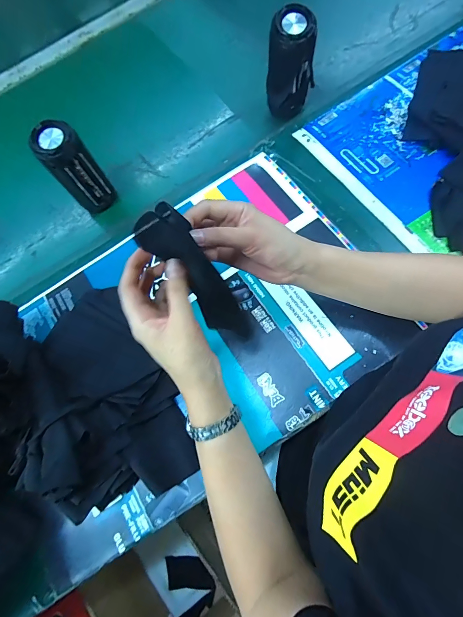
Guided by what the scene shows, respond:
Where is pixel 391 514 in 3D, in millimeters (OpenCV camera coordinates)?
(92, 119, 184)

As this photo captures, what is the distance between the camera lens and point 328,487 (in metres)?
0.228

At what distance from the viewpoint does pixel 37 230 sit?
55.9cm

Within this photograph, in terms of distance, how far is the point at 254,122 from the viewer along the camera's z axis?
0.578m

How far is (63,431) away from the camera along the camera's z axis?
13.85 inches

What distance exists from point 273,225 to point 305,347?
0.177 metres

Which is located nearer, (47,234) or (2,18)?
(47,234)

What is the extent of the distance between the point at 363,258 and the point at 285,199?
0.206 m

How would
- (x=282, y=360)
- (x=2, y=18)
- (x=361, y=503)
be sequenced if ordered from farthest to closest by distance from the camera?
(x=2, y=18) → (x=282, y=360) → (x=361, y=503)

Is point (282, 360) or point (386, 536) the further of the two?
point (282, 360)

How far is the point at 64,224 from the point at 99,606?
854 millimetres

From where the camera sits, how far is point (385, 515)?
0.187 m

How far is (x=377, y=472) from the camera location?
0.210 m

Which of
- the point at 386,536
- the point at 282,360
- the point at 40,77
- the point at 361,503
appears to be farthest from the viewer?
the point at 40,77

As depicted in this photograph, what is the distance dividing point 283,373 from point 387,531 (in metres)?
0.244

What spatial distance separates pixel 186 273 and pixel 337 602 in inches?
10.22

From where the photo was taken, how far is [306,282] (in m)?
0.351

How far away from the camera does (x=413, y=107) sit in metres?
0.497

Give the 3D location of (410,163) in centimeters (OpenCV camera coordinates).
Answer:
(27.3, -22.2, 48.8)

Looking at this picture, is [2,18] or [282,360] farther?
[2,18]

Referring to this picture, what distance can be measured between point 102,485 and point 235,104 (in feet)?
2.145

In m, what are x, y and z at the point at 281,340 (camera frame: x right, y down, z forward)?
(0.068, 0.043, 0.433)

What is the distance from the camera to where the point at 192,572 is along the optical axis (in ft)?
3.143
